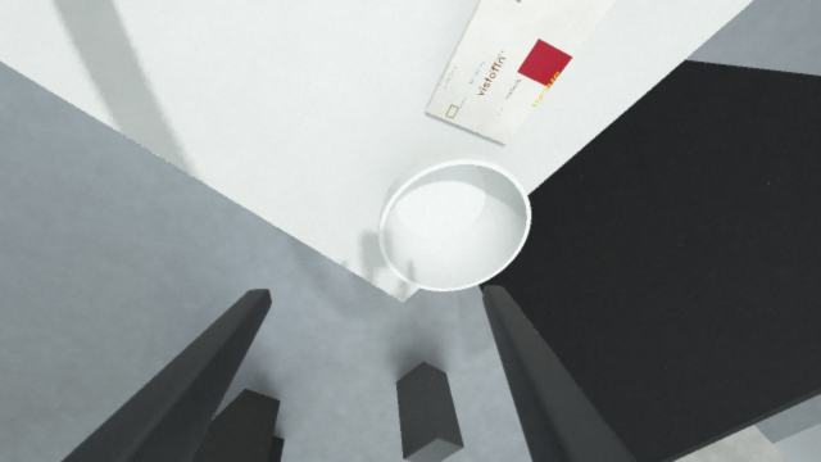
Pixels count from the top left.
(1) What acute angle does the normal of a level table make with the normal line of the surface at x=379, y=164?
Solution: 0°
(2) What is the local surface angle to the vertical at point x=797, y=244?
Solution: 0°
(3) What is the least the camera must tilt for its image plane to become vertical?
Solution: 57°
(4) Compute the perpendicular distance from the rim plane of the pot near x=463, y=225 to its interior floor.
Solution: 3.1 in
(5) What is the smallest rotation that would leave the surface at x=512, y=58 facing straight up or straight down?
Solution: 17°
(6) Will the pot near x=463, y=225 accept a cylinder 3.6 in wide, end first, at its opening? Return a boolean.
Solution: true
